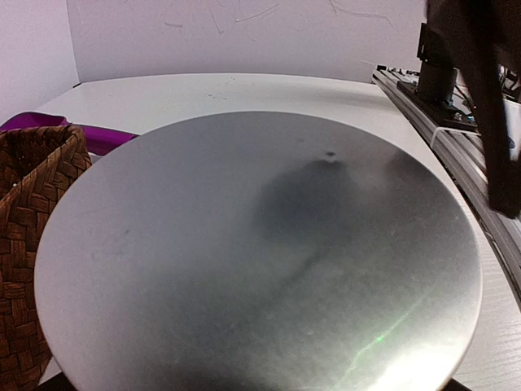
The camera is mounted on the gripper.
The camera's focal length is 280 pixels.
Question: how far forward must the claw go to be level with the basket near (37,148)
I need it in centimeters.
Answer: The basket near (37,148): 8.3 centimeters.

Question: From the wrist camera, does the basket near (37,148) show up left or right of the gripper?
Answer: Left.

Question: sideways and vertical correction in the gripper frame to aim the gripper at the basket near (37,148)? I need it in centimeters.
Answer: The gripper should go 14.6 centimeters left and 5.1 centimeters up.

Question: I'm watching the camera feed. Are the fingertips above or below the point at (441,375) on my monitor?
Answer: In the photo, the fingertips are above the point at (441,375).

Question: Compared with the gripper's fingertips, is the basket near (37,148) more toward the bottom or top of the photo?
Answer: The basket near (37,148) is nearer the top of the photo than the gripper's fingertips.

